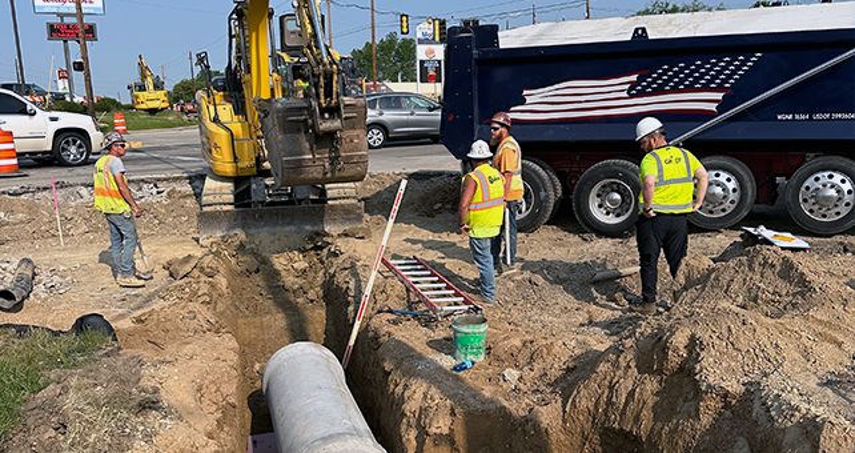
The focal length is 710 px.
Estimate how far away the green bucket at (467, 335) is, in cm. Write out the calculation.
Opposite edges: (472, 313), (472, 362)
True span ~ 38.3 cm
Span in the image = 362 - 313 = 49 px
Distance = focal length * true span / span in the image = 710 * 38.3 / 49 = 555.0 cm
